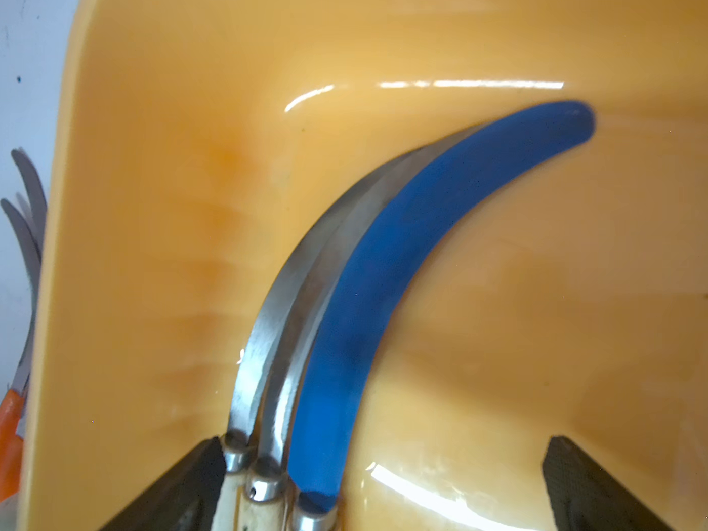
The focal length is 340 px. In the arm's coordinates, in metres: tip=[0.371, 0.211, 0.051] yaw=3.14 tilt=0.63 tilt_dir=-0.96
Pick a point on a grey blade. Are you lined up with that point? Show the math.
Grey blade: at (290, 358)
Where the gripper would land if lowered straight down: (426, 413)
Error right in the image ≈ -0.053 m
Error up in the image ≈ 0.017 m
Image right, in the arm's axes = (cos(yaw), sin(yaw)) = (cos(3.14), sin(3.14)) = (-1.000, 0.002)
Image up, in the arm's axes = (-sin(yaw), cos(yaw)) = (-0.002, -1.000)
Move = error right × image right + error up × image up = -0.053 × (-1.000, 0.002) + 0.017 × (-0.002, -1.000) = (0.053, -0.017) m
Target = tip + move = (0.371, 0.211) + (0.053, -0.017) = (0.424, 0.194) m
Length of the move = √(0.053² + (-0.017)²) = 0.056 m
Lined up (within 0.02 m)? 0.056 ≥ 0.02, so no
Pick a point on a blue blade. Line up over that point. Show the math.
Blue blade: at (530, 136)
Where the gripper would land if lowered straight down: (426, 413)
Error right in the image ≈ 0.038 m
Error up in the image ≈ 0.090 m
Image right, in the arm's axes = (cos(yaw), sin(yaw)) = (cos(3.14), sin(3.14)) = (-1.000, 0.002)
Image up, in the arm's axes = (-sin(yaw), cos(yaw)) = (-0.002, -1.000)
Move = error right × image right + error up × image up = 0.038 × (-1.000, 0.002) + 0.090 × (-0.002, -1.000) = (-0.038, -0.090) m
Target = tip + move = (0.371, 0.211) + (-0.038, -0.090) = (0.333, 0.121) m
Length of the move = √((-0.038)² + (-0.090)²) = 0.098 m
Lined up to begin with (within 0.02 m)? 0.098 ≥ 0.02, so no
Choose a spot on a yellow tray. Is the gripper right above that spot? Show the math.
Yellow tray: at (651, 307)
Where the gripper would land if lowered straight down: (426, 413)
Error right in the image ≈ 0.070 m
Error up in the image ≈ 0.040 m
Image right, in the arm's axes = (cos(yaw), sin(yaw)) = (cos(3.14), sin(3.14)) = (-1.000, 0.002)
Image up, in the arm's axes = (-sin(yaw), cos(yaw)) = (-0.002, -1.000)
Move = error right × image right + error up × image up = 0.070 × (-1.000, 0.002) + 0.040 × (-0.002, -1.000) = (-0.070, -0.040) m
Target = tip + move = (0.371, 0.211) + (-0.070, -0.040) = (0.301, 0.171) m
Length of the move = √((-0.070)² + (-0.040)²) = 0.081 m
Lined up (within 0.02 m)? 0.081 ≥ 0.02, so no
